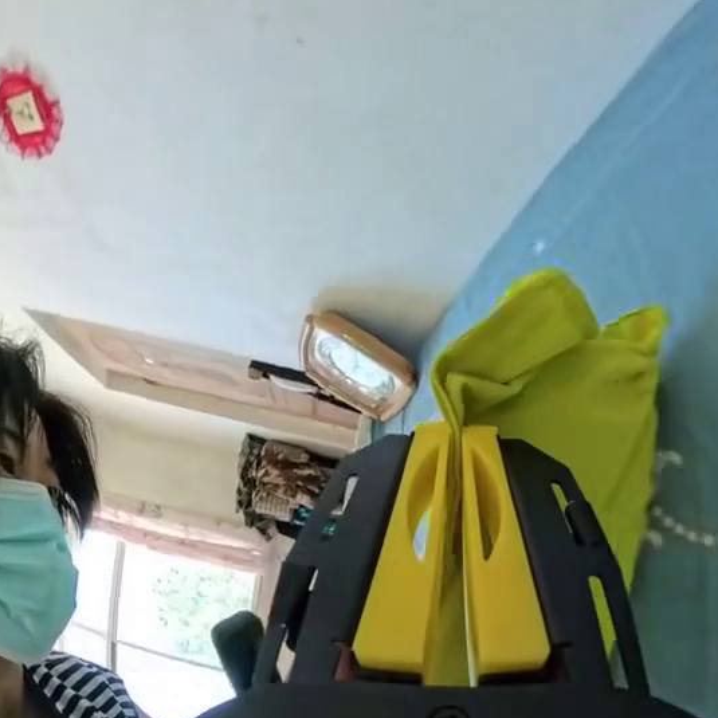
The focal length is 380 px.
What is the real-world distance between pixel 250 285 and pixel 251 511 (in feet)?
6.36

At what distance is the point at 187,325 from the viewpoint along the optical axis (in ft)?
4.39

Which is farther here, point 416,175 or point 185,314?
point 185,314

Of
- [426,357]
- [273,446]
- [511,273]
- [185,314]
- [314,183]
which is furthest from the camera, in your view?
[273,446]

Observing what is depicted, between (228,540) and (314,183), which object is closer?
(314,183)

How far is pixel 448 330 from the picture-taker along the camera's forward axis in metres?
0.85

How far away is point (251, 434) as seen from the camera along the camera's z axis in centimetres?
265.3

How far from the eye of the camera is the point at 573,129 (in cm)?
44.9

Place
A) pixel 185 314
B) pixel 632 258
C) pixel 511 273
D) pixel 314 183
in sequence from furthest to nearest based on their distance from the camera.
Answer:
pixel 185 314 → pixel 314 183 → pixel 511 273 → pixel 632 258

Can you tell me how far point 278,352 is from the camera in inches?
54.75

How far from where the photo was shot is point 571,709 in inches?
1.22

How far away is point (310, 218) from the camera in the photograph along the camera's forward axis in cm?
78.2

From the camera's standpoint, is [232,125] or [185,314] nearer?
[232,125]

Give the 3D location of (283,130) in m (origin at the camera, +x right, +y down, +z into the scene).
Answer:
(-0.145, -0.393, 0.605)

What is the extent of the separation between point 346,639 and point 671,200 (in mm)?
388

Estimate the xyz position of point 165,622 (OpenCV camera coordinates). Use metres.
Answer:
(-1.951, 2.243, 2.753)

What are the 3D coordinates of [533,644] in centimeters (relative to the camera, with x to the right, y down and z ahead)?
(2.8, 4.9, 4.7)

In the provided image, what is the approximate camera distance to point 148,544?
284.4 centimetres

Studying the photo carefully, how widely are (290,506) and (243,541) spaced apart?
3.020ft

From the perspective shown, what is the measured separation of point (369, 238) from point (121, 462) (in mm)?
3434

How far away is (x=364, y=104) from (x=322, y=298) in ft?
1.83

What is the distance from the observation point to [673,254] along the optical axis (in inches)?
9.29

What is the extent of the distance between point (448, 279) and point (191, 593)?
3.48 meters
